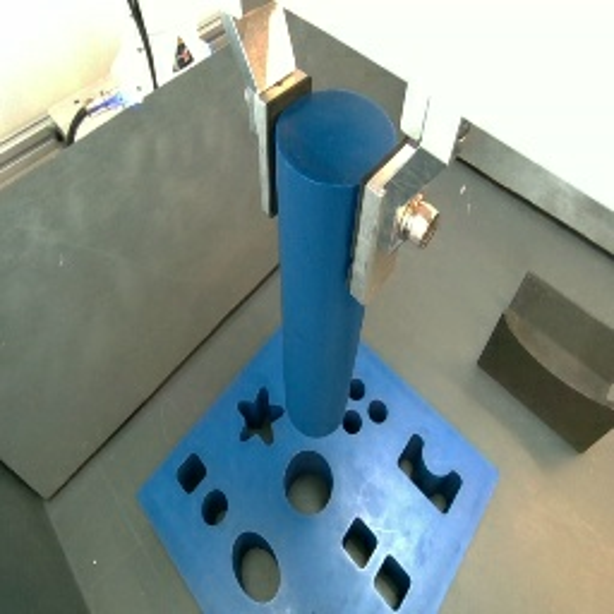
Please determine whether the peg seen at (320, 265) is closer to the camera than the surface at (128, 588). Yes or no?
Yes.

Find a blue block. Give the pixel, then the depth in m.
(456, 516), 0.311 m

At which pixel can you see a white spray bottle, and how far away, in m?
Can't see any white spray bottle.

